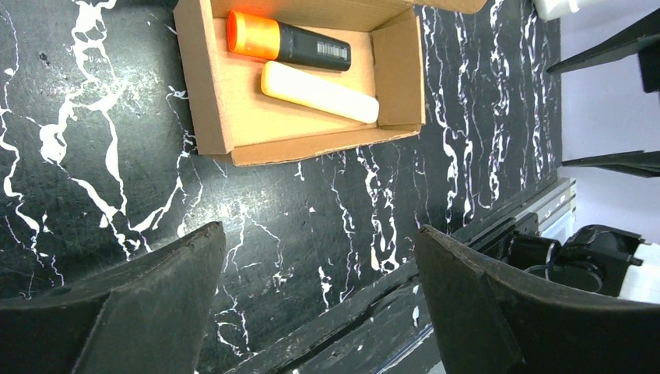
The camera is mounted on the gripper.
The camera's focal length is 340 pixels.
Is the yellow marker near (289, 85) at most 0.6in off-axis relative to the gripper? no
Quick check: is the orange-capped black marker near (262, 38) within 3in of the fingertips on the gripper, as the crow flies? no
Vertical direction only, in the image: which way is the box near (255, 128) from the orange-capped black marker near (262, 38), up or down? down
In this photo, is the box near (255, 128) on the right or the left side of the gripper? left
